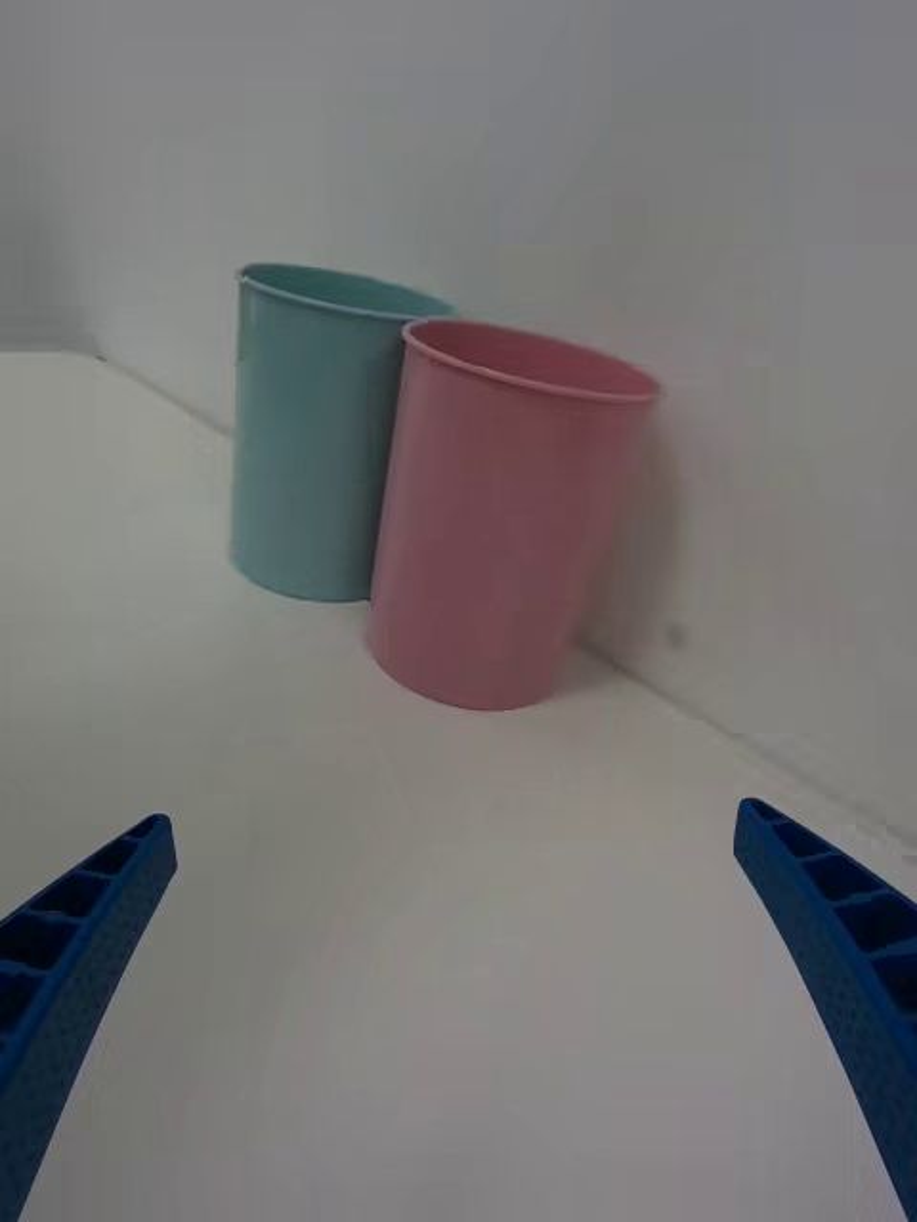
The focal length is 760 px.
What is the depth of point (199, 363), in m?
0.86
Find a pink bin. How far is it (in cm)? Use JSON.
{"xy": [501, 516], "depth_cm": 44.0}
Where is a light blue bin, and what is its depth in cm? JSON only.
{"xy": [308, 430], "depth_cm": 51.7}
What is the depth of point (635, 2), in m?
0.46
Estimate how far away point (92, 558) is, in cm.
57.8
